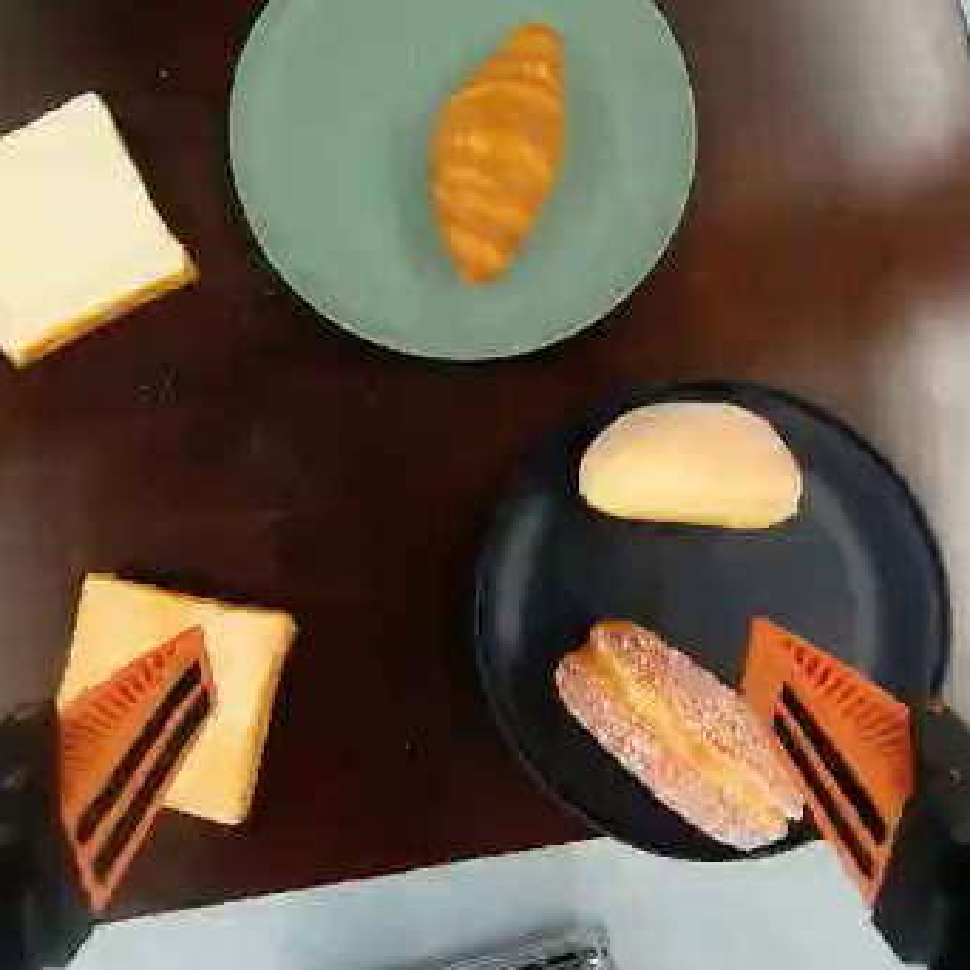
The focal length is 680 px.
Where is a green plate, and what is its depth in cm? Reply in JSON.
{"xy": [398, 9], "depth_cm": 38.2}
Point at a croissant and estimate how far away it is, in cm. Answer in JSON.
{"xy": [497, 143], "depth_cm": 34.2}
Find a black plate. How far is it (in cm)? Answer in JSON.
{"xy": [843, 574], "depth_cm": 38.2}
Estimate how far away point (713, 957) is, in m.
1.104
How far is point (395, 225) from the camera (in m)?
0.383
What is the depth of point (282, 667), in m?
0.376
